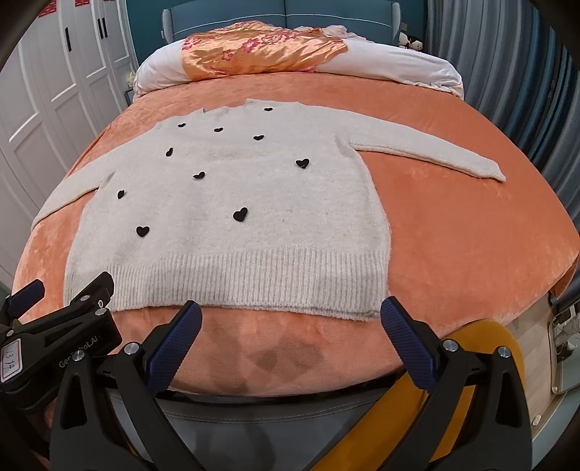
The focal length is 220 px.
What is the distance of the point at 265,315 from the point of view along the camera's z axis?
21.3 centimetres

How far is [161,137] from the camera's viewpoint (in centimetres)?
43.4

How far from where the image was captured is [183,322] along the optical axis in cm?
9.5

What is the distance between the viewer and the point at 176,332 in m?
0.087

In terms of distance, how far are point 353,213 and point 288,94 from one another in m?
0.517

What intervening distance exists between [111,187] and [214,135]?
244 mm

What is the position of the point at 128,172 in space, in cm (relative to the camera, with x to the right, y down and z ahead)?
(-33.5, -13.1, 36.2)

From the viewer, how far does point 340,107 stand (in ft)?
1.688

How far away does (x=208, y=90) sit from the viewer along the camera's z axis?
68.4cm

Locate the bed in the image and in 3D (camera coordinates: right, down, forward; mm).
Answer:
(453, 254), at (222, 25, 243)

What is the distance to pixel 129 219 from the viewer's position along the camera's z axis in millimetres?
285

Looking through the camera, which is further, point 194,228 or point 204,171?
point 204,171

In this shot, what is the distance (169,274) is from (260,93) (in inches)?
24.43

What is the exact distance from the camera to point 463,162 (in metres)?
0.372

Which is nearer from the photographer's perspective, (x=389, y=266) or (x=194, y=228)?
(x=389, y=266)

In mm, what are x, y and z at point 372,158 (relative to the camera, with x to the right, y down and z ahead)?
(148, -137, 364)

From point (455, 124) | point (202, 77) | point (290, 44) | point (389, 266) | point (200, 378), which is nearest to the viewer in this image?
point (200, 378)

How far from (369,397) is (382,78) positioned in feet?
3.676
